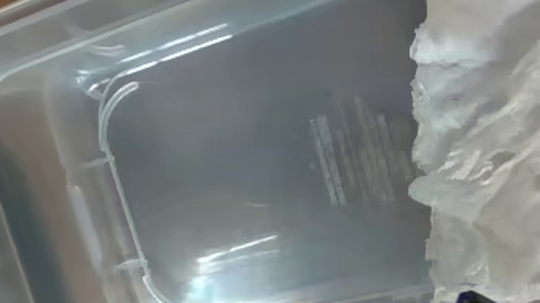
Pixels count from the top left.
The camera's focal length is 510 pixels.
The spot at <27, 198> is at a depth of 211 millimetres.
The spot at <11, 138> has a depth from the camera of 208 millimetres.
Seen from the camera, the spot at <80, 101> lies further off than the spot at <493, 272> by about 42 millimetres.
When the spot at <437, 99> and the spot at <283, 225> are compared by camera distance, the farther is the spot at <283, 225>.
The spot at <11, 138> lies at a distance from the spot at <437, 197> of about 170 millimetres.
